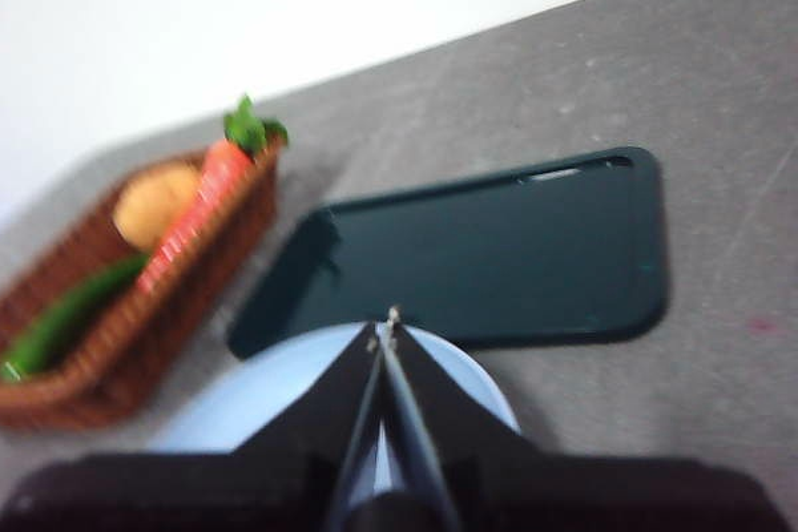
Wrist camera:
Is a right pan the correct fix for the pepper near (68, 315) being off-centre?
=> no
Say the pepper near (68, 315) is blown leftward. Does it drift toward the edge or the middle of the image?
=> the edge
